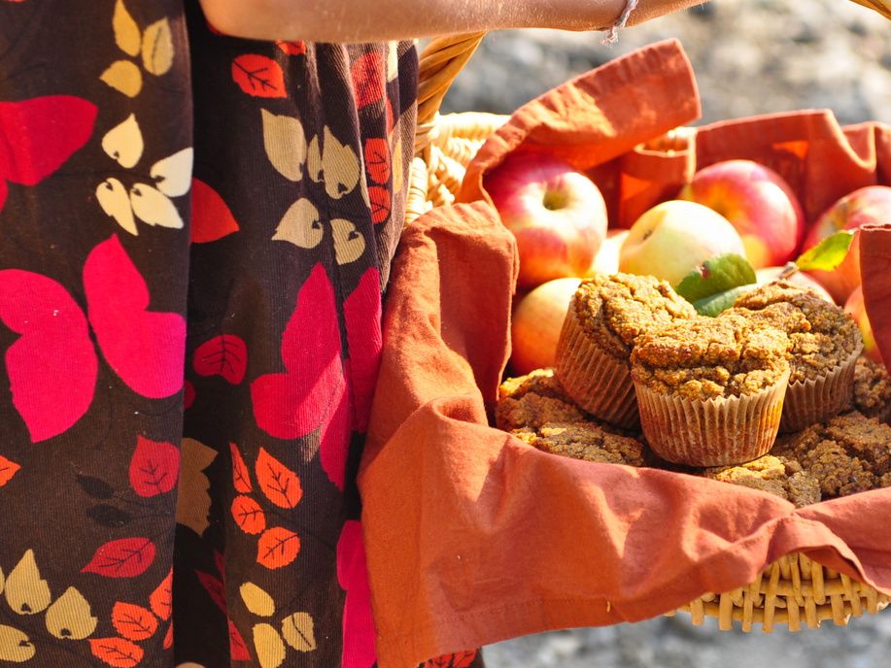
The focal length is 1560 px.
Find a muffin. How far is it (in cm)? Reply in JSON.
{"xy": [711, 388], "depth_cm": 69.6}
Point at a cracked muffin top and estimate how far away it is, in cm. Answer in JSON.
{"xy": [709, 357], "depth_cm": 70.6}
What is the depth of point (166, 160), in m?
0.60
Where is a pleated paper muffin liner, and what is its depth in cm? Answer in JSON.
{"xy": [712, 425], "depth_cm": 69.6}
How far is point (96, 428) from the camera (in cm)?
64.1
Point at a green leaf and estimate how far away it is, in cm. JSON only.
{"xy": [716, 277], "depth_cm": 80.8}
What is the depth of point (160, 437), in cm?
64.1
